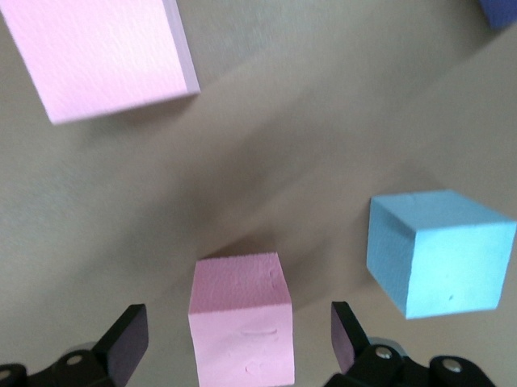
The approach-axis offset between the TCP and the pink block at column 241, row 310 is 0.01 meters.
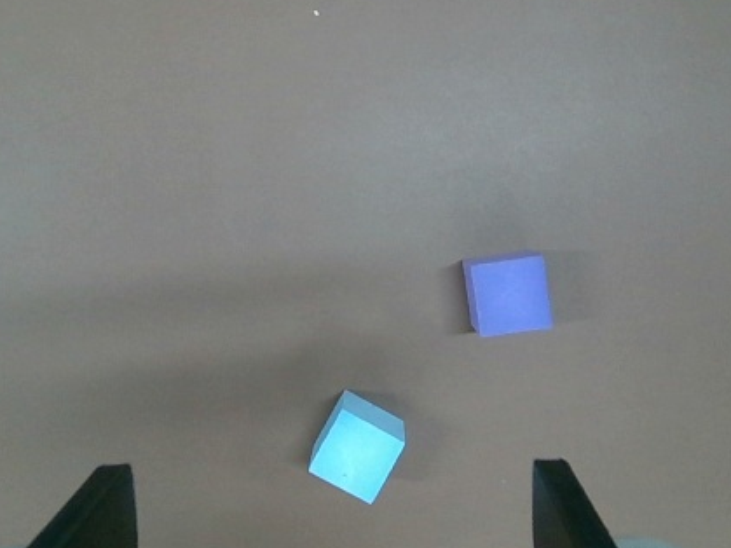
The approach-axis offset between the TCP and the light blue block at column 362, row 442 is 0.37 meters.
